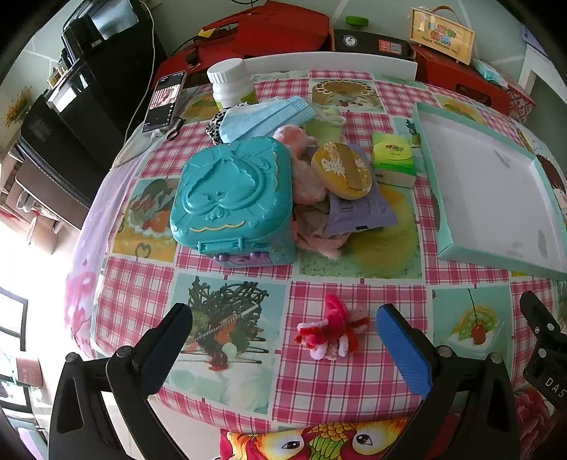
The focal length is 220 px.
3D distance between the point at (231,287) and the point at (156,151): 0.277 m
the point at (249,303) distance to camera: 0.183 m
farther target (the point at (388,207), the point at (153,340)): The point at (388,207)
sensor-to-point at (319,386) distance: 0.140 m
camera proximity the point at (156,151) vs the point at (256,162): The point at (256,162)
